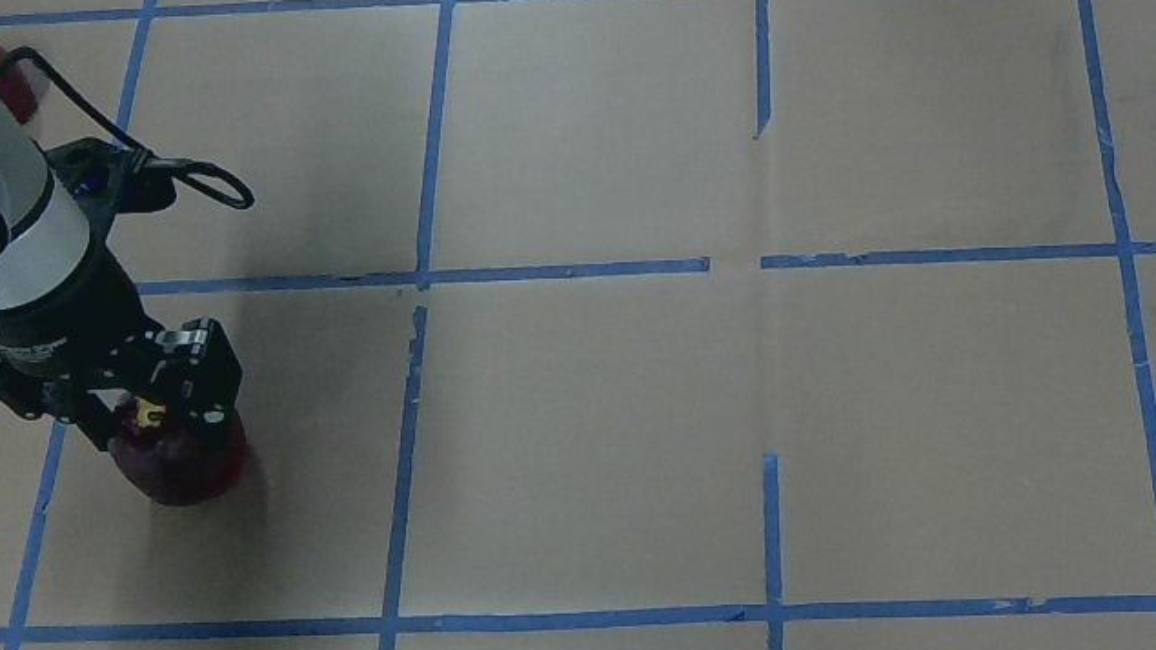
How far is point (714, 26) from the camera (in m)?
0.969
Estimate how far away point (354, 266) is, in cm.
90.3
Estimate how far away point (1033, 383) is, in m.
0.836
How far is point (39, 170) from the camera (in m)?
0.616
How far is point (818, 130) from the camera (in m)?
0.926
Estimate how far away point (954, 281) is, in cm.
87.1
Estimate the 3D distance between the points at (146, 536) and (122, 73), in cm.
37.4
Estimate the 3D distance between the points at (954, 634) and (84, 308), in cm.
52.4
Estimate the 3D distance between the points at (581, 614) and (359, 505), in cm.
16.6
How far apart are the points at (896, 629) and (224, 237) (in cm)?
54.3
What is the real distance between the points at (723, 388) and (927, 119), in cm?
25.3
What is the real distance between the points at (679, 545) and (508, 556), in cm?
10.9
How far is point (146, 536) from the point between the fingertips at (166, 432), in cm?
8.4
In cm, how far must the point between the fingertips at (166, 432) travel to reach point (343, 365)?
12.2
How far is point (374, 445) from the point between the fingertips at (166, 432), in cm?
12.6
